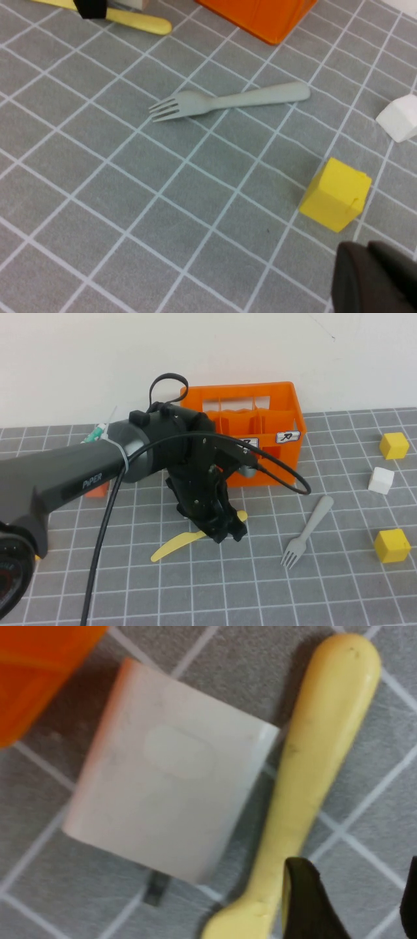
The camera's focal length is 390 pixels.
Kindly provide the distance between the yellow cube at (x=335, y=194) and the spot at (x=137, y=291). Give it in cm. about 15.3 cm
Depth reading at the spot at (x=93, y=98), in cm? about 33.2 cm
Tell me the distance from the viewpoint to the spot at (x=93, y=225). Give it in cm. about 27.4 cm
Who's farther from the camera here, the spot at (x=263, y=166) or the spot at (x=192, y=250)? the spot at (x=263, y=166)
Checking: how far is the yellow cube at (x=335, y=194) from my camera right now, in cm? about 28.4 cm
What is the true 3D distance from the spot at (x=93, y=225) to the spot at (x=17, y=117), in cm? about 11.0 cm
